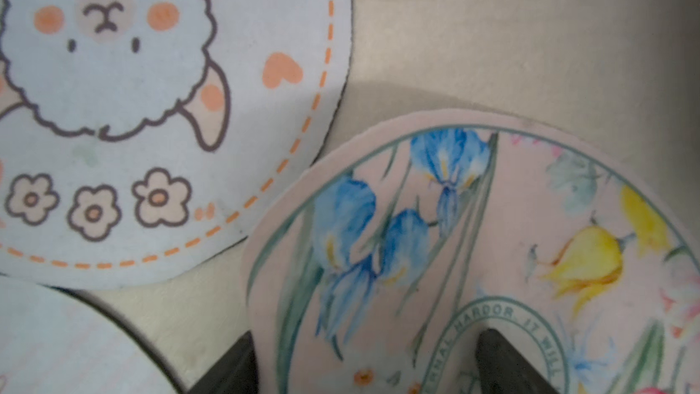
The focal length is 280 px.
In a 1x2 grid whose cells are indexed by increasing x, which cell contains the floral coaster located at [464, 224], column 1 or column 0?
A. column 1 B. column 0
A.
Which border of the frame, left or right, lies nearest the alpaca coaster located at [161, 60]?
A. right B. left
B.
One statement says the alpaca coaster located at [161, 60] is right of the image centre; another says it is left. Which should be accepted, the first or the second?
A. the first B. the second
B.
